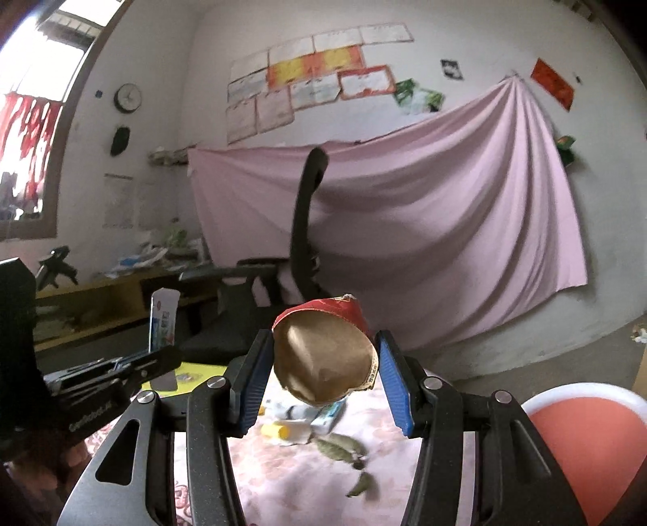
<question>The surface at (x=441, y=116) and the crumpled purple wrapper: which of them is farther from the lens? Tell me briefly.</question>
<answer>I don't see the crumpled purple wrapper anywhere in the frame.</answer>
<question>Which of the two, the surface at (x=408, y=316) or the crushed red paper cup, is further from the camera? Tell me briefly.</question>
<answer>The more distant is the surface at (x=408, y=316).</answer>
